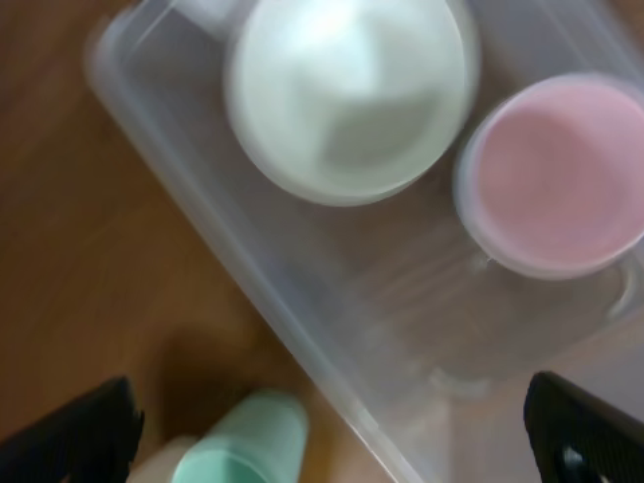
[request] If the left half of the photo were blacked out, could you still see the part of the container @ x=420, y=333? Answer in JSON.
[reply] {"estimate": "yes"}
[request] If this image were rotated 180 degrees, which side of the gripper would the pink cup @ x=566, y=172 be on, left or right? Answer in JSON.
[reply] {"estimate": "left"}
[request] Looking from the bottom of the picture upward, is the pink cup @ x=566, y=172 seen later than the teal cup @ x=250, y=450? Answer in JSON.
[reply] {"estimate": "yes"}
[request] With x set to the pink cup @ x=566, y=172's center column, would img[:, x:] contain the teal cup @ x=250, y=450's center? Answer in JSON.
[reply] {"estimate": "no"}
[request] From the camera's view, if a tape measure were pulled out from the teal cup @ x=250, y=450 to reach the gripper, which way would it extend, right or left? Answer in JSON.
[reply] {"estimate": "right"}
